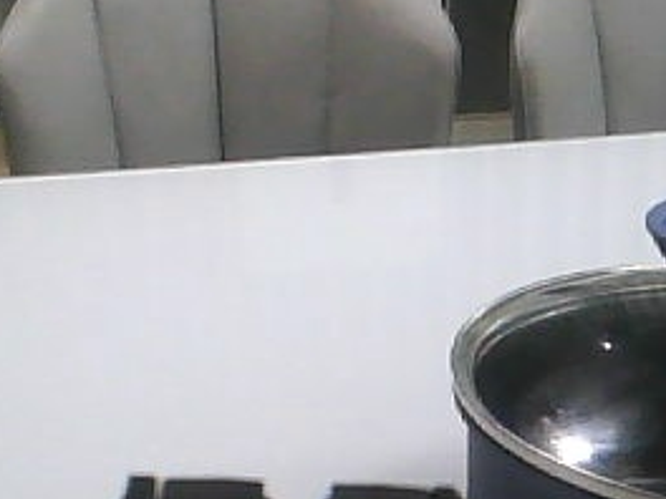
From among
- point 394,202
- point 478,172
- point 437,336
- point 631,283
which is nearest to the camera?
point 631,283

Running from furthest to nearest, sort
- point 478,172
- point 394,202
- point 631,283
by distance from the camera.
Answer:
point 478,172 → point 394,202 → point 631,283

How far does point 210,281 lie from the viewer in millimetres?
694

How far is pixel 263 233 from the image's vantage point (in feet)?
2.517

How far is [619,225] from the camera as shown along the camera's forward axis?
760mm

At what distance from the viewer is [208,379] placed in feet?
1.891

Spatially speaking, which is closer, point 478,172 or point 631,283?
point 631,283

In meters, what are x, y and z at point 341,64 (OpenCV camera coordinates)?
(0.009, -0.196, 1.317)

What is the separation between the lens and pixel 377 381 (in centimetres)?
56.9

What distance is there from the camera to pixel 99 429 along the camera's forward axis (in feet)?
1.752

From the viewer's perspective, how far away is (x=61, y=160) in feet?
4.083

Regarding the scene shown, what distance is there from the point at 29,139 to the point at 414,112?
1.287 ft

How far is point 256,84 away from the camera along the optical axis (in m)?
1.349

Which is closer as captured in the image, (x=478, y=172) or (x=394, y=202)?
(x=394, y=202)

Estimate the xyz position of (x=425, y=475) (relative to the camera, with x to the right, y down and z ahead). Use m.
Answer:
(0.037, 0.090, 0.494)

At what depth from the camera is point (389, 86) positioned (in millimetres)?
1293

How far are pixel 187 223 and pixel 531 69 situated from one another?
0.586m

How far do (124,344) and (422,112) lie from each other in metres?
0.718

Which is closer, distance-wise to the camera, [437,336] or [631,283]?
[631,283]

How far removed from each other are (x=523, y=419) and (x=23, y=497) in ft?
0.728

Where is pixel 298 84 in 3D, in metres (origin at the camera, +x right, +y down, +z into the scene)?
(-0.037, -0.178, 1.337)

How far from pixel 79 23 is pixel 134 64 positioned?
7.5 cm

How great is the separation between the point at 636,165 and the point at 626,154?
28 millimetres
